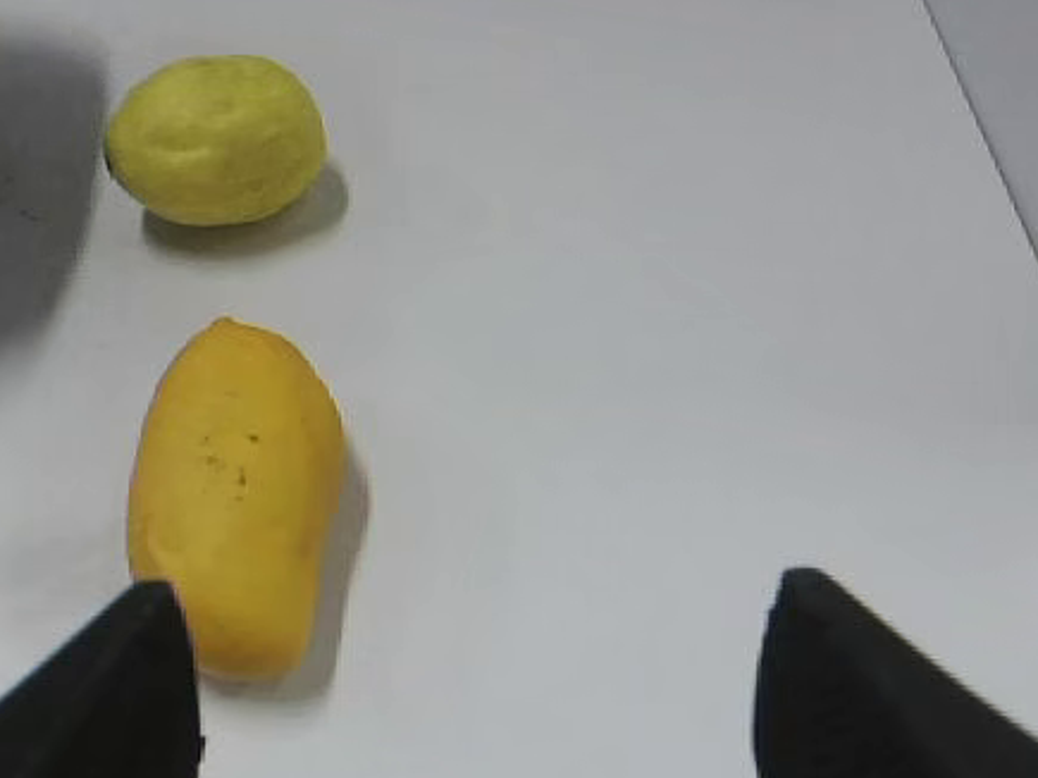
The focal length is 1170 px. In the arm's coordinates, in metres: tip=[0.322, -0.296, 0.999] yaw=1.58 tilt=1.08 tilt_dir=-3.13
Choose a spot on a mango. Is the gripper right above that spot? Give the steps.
Mango: pixel (235, 492)
Going straight down, the gripper lands: below the picture
Offset right in the picture ≈ -0.067 m
Offset up in the picture ≈ 0.131 m
Picture right, in the arm's axes = (cos(yaw), sin(yaw)) = (cos(1.58), sin(1.58)) = (-0.009, 1.000)
Picture up, in the arm's axes = (-sin(yaw), cos(yaw)) = (-1.000, -0.009)
Move = offset right × picture right + offset up × picture up = -0.067 × (-0.009, 1.000) + 0.131 × (-1.000, -0.009) = (-0.130, -0.068) m
Target = tip + move = (0.322, -0.296) + (-0.130, -0.068) = (0.192, -0.364) m
Distance to move = √((-0.130)² + (-0.068)²) = 0.147 m
Lined up (within 0.02 m)? 0.147 ≥ 0.02, so no
